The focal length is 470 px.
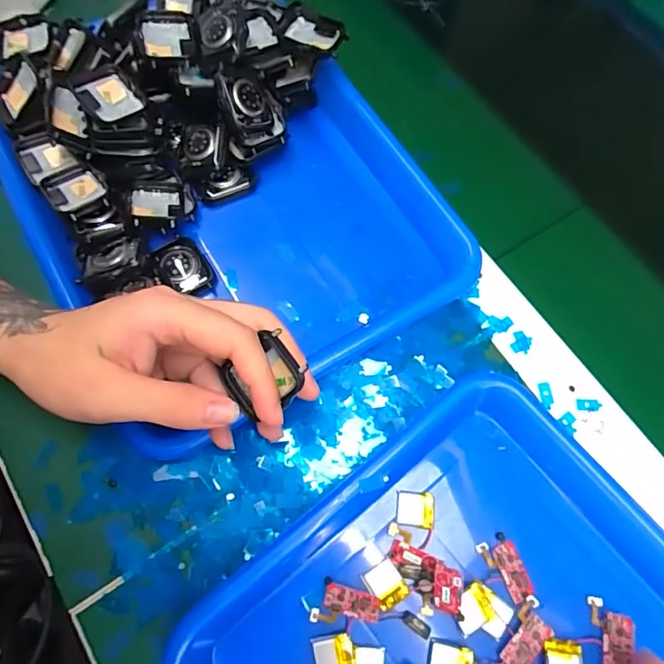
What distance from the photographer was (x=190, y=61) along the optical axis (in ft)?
1.109

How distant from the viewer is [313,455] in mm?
287

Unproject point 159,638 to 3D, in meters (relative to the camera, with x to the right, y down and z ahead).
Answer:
(-0.095, 0.168, 0.253)

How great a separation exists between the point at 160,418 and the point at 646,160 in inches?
47.17

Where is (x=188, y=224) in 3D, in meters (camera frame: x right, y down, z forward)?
(-0.103, -0.076, 0.337)

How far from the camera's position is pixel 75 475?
28.1 cm

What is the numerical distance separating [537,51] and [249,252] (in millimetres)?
1330

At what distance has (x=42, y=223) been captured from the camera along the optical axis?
1.082ft

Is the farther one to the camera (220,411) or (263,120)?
(263,120)

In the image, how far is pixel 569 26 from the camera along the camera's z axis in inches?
47.25

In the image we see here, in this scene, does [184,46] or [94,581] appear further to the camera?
[184,46]

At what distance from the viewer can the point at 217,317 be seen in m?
0.217

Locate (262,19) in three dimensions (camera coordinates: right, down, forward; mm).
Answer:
(-52, -232, 355)

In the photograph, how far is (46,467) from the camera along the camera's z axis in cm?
28.4

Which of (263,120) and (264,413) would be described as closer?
(264,413)

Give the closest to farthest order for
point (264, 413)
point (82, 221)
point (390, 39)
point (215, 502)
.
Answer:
point (264, 413)
point (215, 502)
point (82, 221)
point (390, 39)

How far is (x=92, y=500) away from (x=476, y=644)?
0.761ft

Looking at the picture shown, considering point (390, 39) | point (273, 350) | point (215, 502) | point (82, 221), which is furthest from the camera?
point (390, 39)

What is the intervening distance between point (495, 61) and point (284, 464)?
1506 millimetres

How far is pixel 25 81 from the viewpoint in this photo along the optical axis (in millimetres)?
338

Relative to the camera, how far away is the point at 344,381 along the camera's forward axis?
30.0 centimetres

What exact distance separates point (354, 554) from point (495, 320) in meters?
0.178

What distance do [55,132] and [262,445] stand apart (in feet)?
0.825
